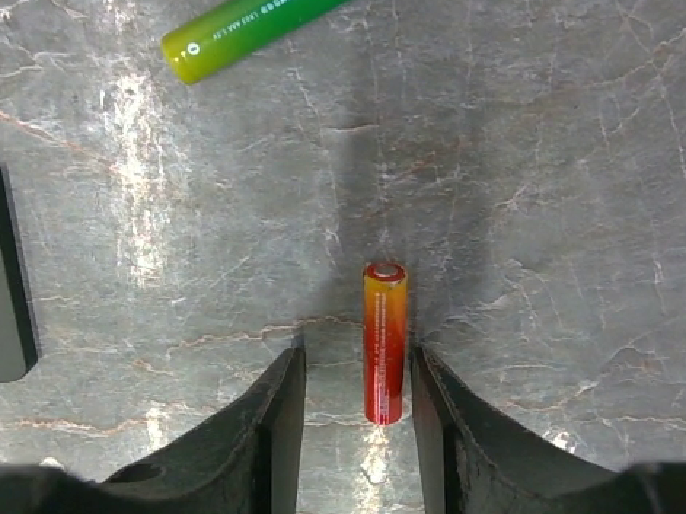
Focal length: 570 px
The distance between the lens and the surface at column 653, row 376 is 6.0 inches.
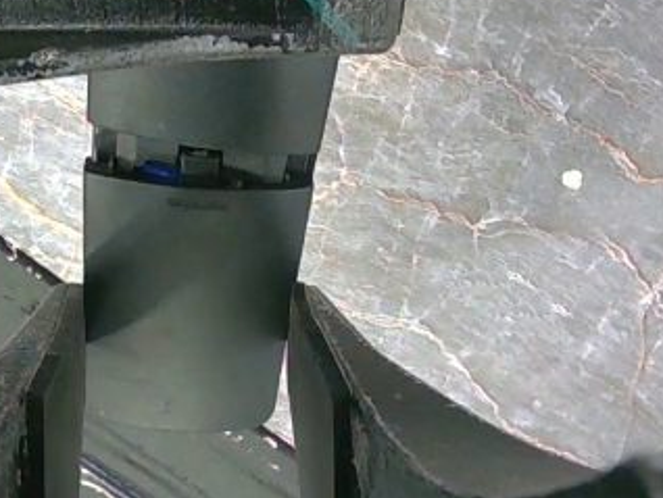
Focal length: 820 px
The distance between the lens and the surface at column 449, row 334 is 12.6 inches.
